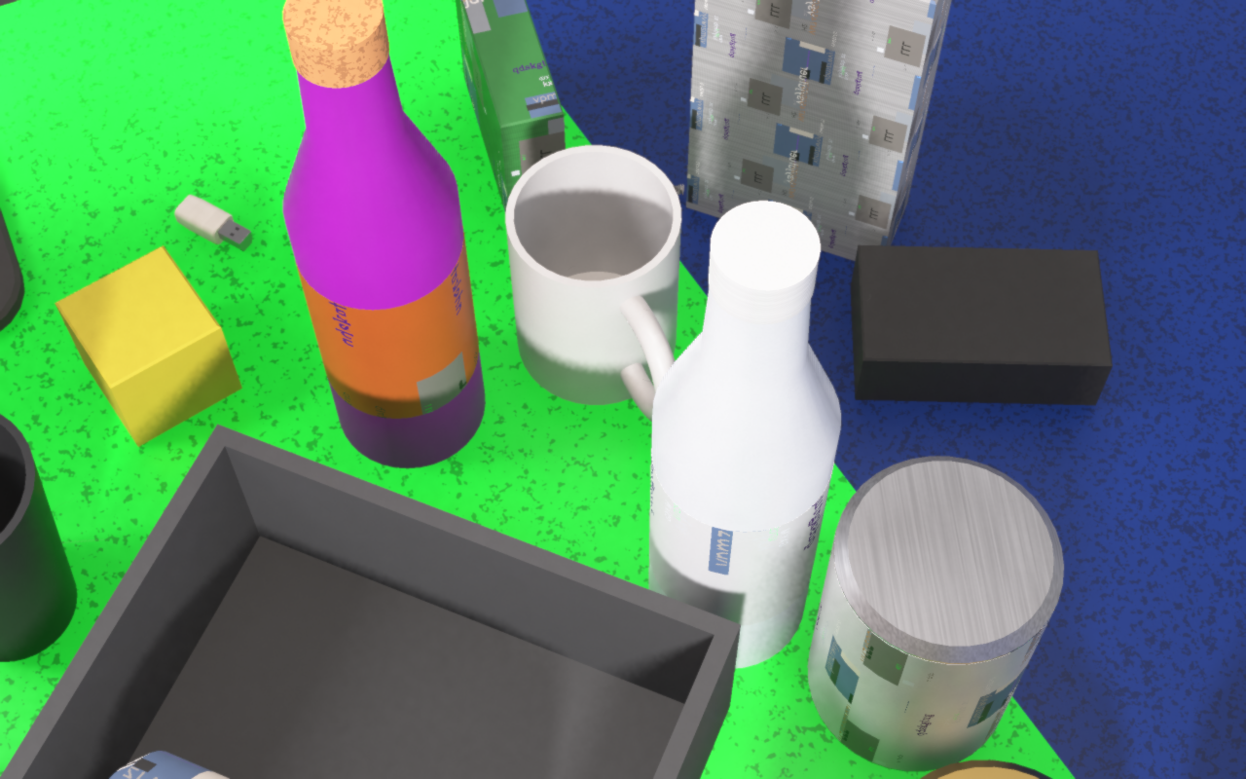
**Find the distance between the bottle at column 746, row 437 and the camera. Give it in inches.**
22 in.

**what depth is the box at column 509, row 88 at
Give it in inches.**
29 in.

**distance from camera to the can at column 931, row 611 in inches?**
23 in.

